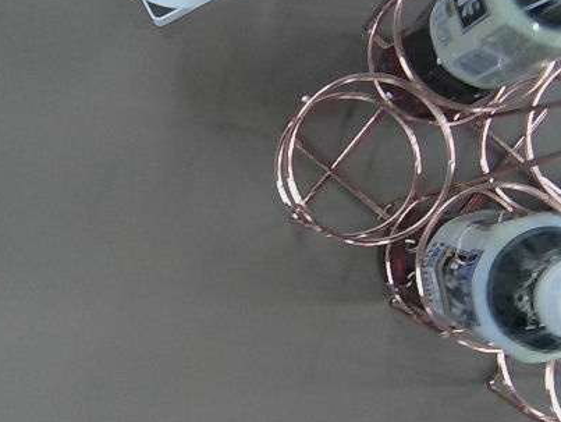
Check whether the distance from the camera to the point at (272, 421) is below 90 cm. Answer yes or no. Yes.
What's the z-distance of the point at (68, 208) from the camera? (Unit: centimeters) 40.1
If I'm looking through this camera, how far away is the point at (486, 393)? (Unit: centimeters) 42.6
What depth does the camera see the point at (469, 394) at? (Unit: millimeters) 425
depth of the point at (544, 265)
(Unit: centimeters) 28.8
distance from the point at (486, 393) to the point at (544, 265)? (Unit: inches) 6.6
